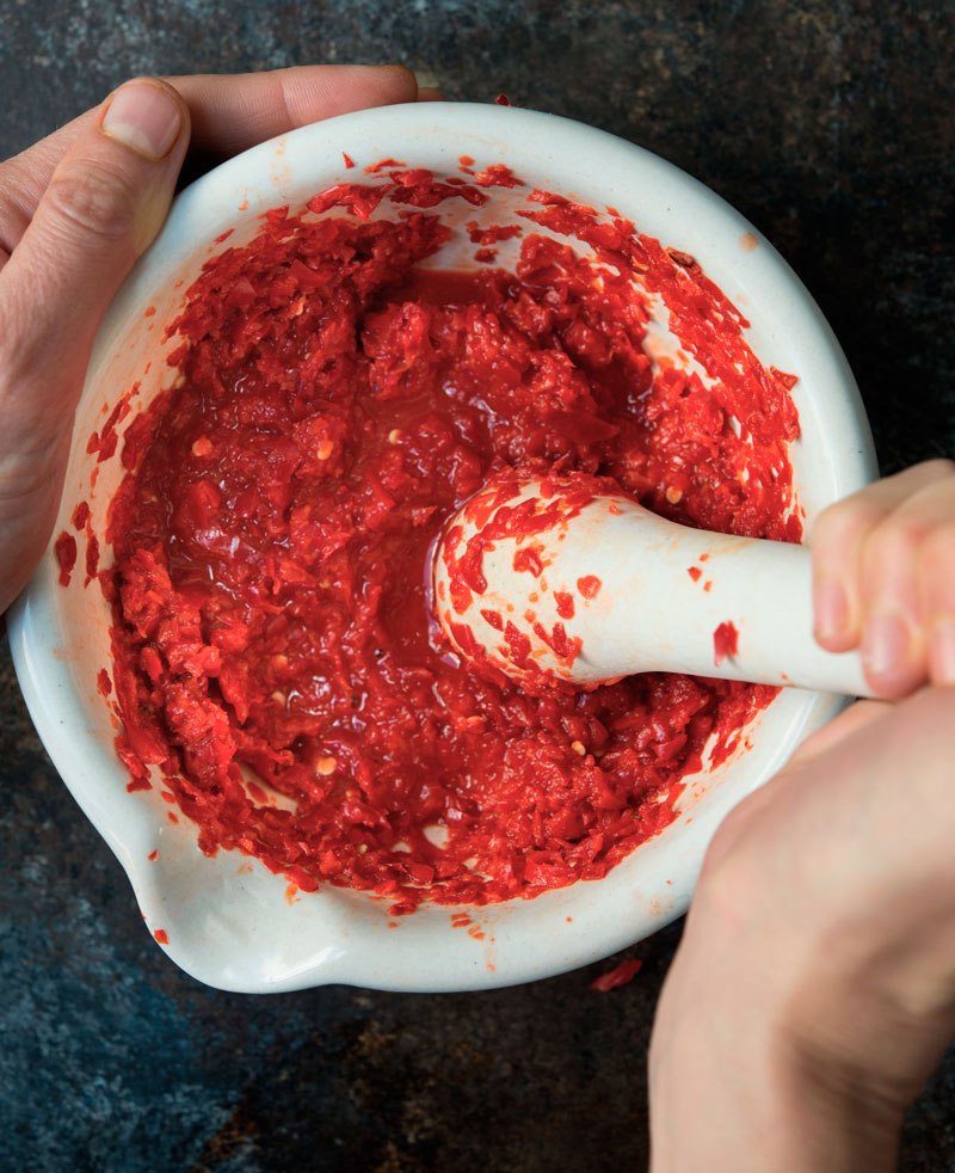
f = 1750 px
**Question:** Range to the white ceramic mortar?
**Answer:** Around 37.0 cm.

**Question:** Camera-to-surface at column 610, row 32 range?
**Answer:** Around 43.1 cm.

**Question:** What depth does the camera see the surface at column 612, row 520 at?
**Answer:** Around 35.6 cm.

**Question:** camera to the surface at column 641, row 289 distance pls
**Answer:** Around 38.4 cm.

